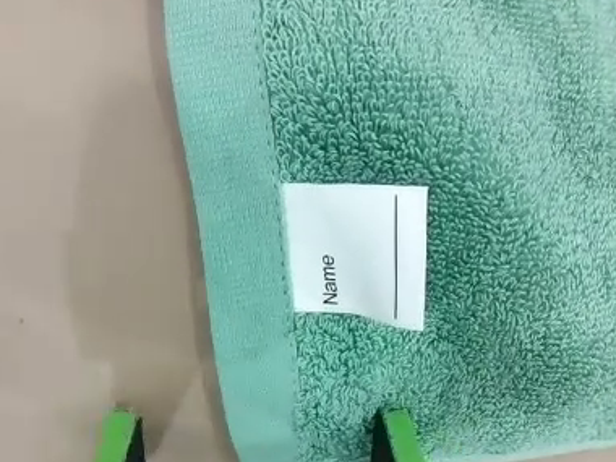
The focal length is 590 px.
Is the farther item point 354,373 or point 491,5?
point 354,373

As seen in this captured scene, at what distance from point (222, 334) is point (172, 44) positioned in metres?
0.07

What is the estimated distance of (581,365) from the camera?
145 millimetres

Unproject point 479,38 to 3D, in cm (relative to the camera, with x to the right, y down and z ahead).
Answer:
(3.8, -4.3, 12.2)

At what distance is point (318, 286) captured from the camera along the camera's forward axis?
136mm

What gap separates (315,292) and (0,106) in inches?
3.29

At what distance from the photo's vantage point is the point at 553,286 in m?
0.14

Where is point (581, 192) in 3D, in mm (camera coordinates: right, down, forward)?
(67, -11, 133)

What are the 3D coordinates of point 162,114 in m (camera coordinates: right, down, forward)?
(-0.030, -0.025, 0.122)

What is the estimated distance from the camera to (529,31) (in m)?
0.12

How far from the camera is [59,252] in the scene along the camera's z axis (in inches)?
5.06

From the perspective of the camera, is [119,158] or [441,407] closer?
[119,158]

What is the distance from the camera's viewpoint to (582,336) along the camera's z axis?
142 millimetres

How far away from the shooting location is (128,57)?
11.7 cm

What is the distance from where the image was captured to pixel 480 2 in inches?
4.71

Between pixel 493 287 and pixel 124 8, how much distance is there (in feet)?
0.34

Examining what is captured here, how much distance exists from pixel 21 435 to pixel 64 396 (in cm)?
2.1

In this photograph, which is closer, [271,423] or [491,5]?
[491,5]

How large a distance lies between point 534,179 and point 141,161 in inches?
3.48

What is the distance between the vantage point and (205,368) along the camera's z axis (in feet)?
0.47

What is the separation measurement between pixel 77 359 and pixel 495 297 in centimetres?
10.4
